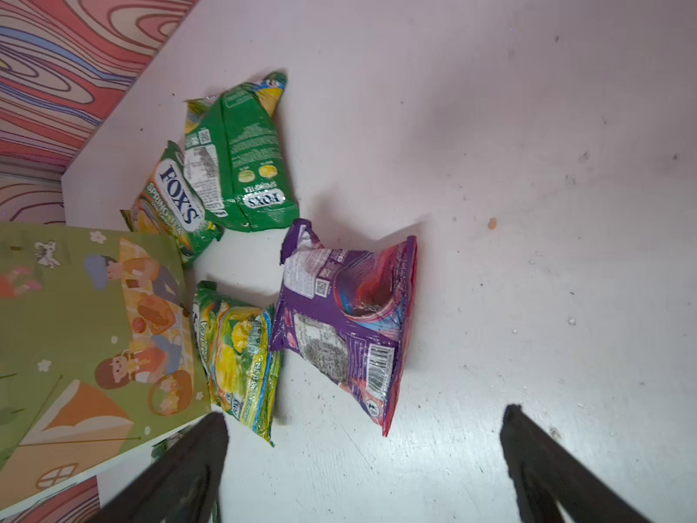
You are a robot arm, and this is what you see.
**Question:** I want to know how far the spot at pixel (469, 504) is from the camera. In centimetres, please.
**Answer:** approx. 21.6 centimetres

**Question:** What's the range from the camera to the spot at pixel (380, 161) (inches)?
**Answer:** approx. 9.9 inches

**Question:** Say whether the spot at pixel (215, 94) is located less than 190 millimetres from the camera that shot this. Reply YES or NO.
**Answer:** NO

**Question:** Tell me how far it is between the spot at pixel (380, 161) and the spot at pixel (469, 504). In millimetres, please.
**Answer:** approx. 261 millimetres

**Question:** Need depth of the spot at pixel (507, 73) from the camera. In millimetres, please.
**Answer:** approx. 200 millimetres

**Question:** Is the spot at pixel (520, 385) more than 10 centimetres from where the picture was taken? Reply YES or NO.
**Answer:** YES

